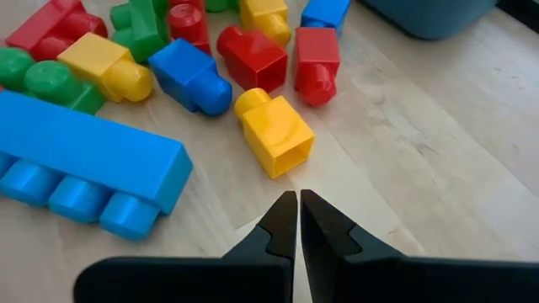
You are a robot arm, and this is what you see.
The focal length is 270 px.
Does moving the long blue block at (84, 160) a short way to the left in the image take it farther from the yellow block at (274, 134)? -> Yes.
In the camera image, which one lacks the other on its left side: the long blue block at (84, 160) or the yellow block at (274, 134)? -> The long blue block.
